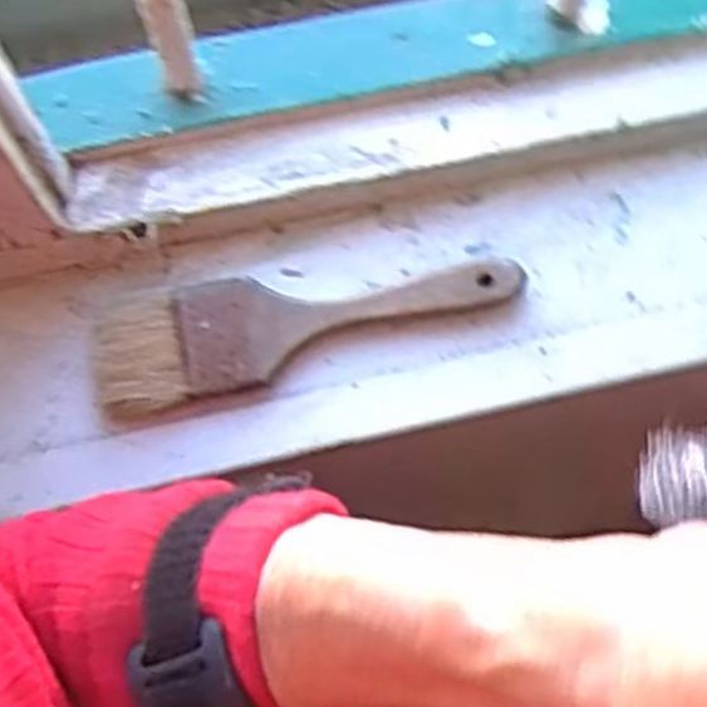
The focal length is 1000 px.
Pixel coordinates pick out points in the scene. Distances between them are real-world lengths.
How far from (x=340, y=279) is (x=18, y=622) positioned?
20.5cm

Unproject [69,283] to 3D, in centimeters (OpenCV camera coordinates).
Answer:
(-11.8, -2.9, 42.1)

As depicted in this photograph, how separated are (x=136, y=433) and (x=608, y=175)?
23.0cm

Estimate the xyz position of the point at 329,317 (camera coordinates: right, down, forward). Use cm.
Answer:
(-1.0, -1.5, 40.9)

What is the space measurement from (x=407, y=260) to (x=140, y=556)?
0.201 metres

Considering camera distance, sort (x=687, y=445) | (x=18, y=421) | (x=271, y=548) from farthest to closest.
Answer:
(x=18, y=421)
(x=687, y=445)
(x=271, y=548)

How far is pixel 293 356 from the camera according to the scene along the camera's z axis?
0.408m

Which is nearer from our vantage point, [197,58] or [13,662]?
[13,662]

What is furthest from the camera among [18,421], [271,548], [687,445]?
[18,421]

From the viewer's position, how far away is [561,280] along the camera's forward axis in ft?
1.405

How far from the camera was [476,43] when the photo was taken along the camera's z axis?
41.9cm

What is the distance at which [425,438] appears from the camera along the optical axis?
1.381ft

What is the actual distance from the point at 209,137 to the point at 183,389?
0.339ft

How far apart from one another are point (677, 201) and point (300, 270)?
16.7 cm

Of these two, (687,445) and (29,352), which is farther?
(29,352)

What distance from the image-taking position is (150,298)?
413 mm

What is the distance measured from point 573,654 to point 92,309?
11.39 inches

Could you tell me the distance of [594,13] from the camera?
0.421 meters

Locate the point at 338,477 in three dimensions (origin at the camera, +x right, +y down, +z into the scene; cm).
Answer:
(-0.6, 5.2, 41.5)

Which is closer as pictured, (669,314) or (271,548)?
(271,548)

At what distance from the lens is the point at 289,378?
16.14 inches

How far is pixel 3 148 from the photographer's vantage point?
340 mm

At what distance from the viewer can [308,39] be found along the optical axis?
16.46 inches
